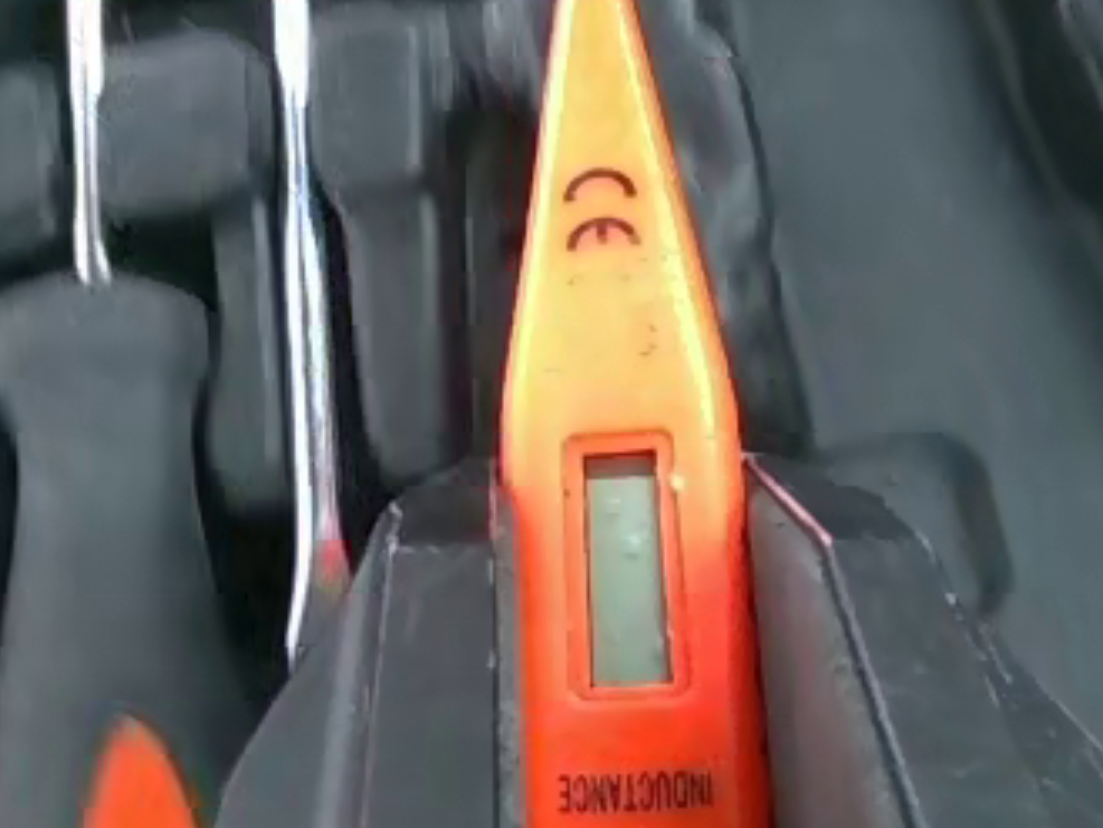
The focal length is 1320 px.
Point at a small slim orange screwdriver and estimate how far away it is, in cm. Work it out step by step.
Location: (598, 300)
Edge pixels: (511, 517), (746, 511)
Span in pixels = sqrt((746 - 511)^2 + (517 - 511)^2) = 235 px
Actual span ≈ 1.6 cm
Depth = focal length * actual span / span in pixels = 1320 * 1.6 / 235 = 9.0 cm
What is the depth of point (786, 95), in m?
0.142
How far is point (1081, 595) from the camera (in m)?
0.120
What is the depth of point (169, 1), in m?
0.153
